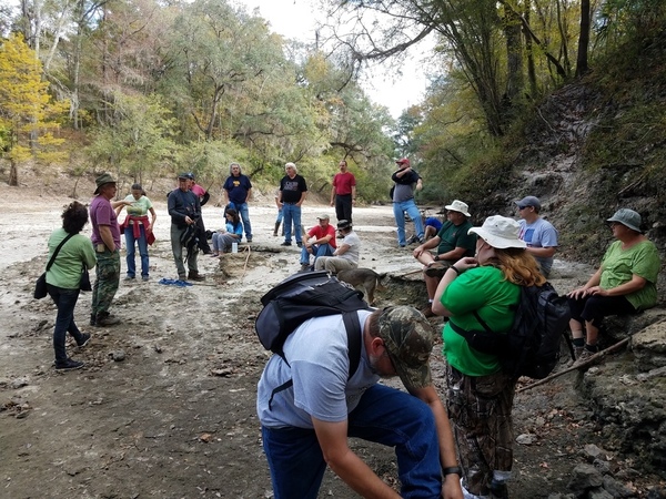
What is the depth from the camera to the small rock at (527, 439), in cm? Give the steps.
Edges: (515, 439), (537, 439)
Physical size across the view: about 16.6 cm
Size in the image = 537 - 515 = 22 px
Focal length: about 440 px
Depth = focal length * physical size / size in the image = 440 * 16.6 / 22 = 332.0 cm
